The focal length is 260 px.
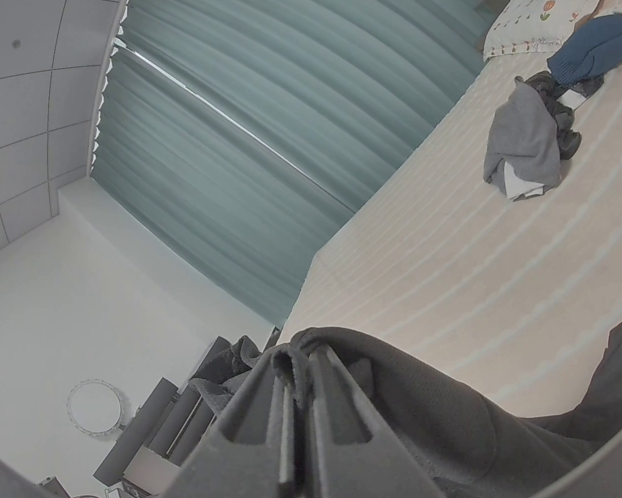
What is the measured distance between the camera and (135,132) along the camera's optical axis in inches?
74.55

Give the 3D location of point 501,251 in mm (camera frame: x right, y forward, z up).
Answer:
(347, 411, -14)

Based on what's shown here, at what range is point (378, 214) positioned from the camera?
45.30 inches

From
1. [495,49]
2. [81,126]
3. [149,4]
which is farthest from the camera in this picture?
[81,126]

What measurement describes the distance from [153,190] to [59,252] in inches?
51.81

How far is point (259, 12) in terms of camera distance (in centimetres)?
119.5

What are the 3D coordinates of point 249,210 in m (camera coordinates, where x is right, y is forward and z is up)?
(-0.505, 2.060, 0.313)

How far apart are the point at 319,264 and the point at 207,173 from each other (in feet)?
4.074

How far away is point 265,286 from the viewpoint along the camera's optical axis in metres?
2.514

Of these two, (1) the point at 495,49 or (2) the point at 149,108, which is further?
(2) the point at 149,108

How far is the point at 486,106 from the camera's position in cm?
72.9

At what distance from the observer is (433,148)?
1.007 meters

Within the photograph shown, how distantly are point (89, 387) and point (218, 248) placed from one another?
1.791 m

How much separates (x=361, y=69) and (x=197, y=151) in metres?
1.400

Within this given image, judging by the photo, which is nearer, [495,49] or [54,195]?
[495,49]

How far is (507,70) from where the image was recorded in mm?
689

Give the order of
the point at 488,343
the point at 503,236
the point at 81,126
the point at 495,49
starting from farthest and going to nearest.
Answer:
1. the point at 81,126
2. the point at 495,49
3. the point at 503,236
4. the point at 488,343

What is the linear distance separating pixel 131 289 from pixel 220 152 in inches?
68.88

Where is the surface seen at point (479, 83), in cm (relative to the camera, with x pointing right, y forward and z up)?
(77.2, 88.1, 70.0)

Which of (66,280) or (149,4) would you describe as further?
(66,280)

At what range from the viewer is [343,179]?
1.731 meters

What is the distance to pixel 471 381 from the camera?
0.325m

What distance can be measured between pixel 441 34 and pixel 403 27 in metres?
0.228
